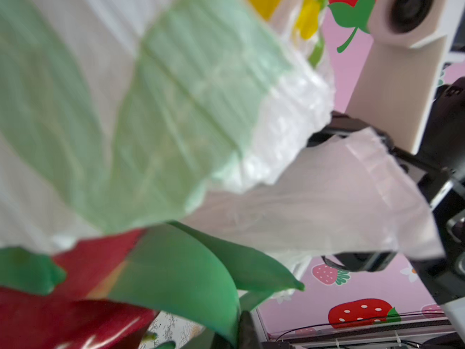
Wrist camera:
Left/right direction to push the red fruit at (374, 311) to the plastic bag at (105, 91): left.
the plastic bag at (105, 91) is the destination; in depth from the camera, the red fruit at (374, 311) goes closer
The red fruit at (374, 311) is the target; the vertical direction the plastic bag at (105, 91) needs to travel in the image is down.
